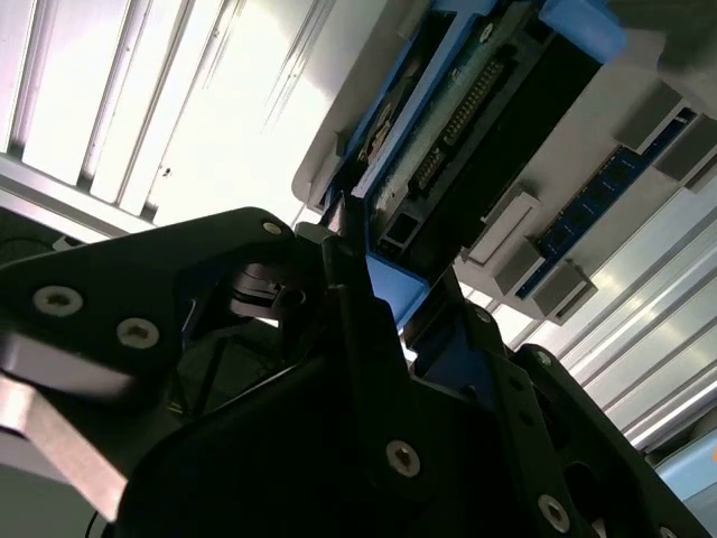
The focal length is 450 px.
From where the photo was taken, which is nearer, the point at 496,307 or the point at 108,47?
the point at 108,47

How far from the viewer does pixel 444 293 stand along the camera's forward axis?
5.18 inches

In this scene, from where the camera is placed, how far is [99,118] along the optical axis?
0.819 ft

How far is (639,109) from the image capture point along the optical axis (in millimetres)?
245

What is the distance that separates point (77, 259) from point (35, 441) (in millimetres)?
28

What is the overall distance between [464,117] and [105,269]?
0.08 metres

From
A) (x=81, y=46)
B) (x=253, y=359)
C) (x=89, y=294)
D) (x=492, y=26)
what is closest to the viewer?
(x=89, y=294)

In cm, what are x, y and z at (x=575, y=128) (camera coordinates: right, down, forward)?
(12.4, -7.8, 24.9)

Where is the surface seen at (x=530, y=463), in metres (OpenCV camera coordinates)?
(0.029, 0.033, 0.074)

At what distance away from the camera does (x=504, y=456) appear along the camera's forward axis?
76 mm

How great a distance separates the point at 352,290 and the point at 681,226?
0.973 ft

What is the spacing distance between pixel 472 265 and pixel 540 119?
7.58 inches

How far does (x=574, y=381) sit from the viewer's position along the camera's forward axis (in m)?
0.11

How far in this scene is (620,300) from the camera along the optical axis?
1.068 feet

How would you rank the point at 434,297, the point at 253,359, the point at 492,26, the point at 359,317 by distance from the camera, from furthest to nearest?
the point at 253,359 > the point at 434,297 > the point at 492,26 > the point at 359,317

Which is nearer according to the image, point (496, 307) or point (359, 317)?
point (359, 317)

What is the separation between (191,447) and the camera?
60mm

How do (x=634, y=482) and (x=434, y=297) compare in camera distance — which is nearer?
(x=634, y=482)

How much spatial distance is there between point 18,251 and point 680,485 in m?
1.46

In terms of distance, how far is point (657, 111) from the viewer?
233 millimetres

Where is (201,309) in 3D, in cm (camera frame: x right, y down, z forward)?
(-3.4, 0.9, 9.6)

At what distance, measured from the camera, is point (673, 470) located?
381mm

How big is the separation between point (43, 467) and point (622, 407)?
43.2 cm
